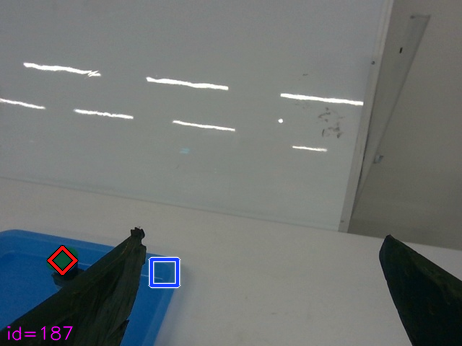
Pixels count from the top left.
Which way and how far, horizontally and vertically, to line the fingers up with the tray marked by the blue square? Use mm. left: 125 mm, then down: 288 mm
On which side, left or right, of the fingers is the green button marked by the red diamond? left
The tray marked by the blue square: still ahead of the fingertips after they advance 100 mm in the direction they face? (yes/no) yes
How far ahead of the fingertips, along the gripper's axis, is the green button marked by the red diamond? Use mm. 199 mm
